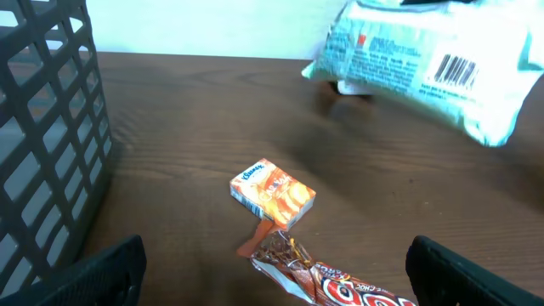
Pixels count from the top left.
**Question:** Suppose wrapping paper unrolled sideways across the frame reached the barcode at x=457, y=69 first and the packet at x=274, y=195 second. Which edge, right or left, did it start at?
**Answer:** Right

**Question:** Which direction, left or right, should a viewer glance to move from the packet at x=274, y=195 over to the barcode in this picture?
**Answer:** Right

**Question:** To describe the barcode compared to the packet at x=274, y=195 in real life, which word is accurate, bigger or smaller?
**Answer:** Smaller

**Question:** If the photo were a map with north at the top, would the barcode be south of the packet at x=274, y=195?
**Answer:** No

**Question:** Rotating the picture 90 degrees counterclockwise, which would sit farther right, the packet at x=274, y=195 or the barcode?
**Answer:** The packet

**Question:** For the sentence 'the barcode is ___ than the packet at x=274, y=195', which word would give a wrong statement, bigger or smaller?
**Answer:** Bigger

